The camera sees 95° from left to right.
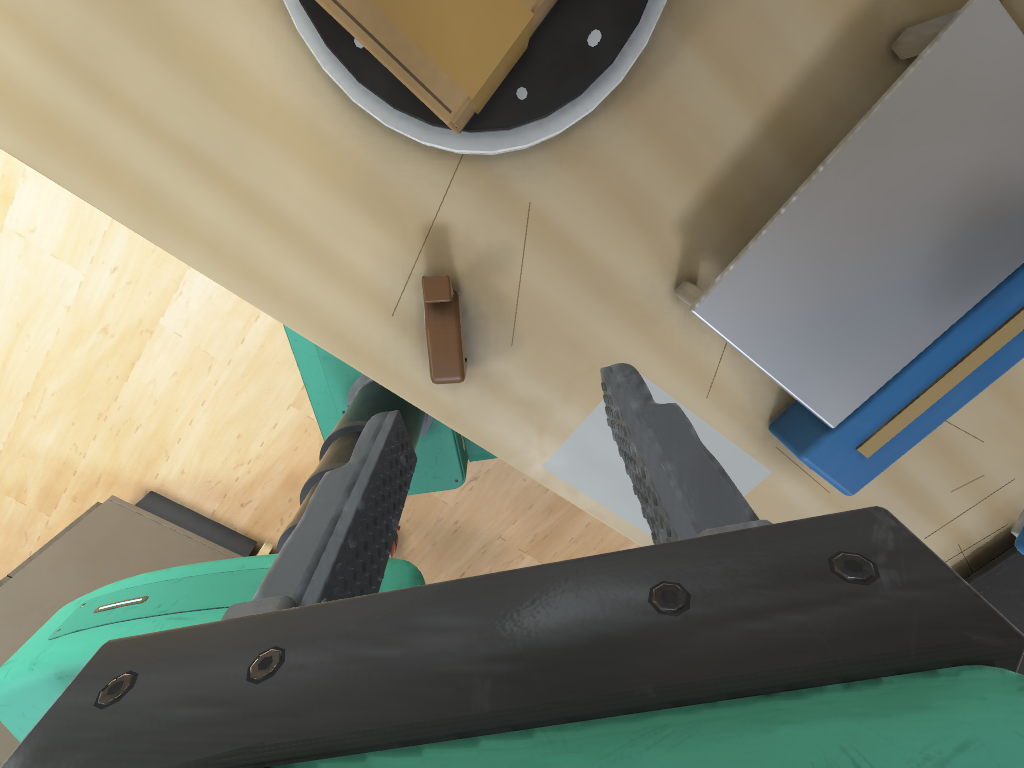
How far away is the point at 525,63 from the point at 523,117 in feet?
0.081

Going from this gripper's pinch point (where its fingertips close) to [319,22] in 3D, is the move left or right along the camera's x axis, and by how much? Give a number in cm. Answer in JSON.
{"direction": "left", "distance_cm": 9.5}

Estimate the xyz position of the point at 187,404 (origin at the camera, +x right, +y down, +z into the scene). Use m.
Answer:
(-0.909, 0.057, 1.323)

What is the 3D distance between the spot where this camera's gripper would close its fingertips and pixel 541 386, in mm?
210

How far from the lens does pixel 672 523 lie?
0.083 meters

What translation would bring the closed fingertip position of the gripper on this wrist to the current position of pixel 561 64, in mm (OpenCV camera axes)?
(28, -177, 95)

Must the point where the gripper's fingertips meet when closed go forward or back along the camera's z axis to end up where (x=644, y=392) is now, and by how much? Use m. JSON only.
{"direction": "back", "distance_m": 0.027}

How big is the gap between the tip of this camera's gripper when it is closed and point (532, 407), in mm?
216

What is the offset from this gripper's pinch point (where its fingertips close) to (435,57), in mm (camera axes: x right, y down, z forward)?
(-30, -147, 47)

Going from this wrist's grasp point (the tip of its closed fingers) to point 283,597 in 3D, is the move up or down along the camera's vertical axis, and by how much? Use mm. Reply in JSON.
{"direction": "down", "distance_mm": 27}

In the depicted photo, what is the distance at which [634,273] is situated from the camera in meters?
0.327

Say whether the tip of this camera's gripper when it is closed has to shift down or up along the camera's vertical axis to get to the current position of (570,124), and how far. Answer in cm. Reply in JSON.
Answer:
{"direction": "up", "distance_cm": 15.7}

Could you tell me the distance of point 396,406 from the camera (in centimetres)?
93.4

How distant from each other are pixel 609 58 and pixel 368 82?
0.417 ft

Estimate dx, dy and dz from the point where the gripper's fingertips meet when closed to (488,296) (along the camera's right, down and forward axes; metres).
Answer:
(-0.014, -0.071, 0.179)

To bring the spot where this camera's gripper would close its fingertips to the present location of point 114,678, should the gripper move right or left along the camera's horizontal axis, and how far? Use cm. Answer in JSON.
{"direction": "left", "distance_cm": 5.0}

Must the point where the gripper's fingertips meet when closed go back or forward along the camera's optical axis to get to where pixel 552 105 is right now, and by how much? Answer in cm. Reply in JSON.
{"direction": "forward", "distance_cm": 10.3}

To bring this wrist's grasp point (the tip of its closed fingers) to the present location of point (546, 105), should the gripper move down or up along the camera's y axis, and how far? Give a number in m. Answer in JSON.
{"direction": "up", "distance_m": 0.160}

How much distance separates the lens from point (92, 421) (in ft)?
4.389

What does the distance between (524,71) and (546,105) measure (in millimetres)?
20
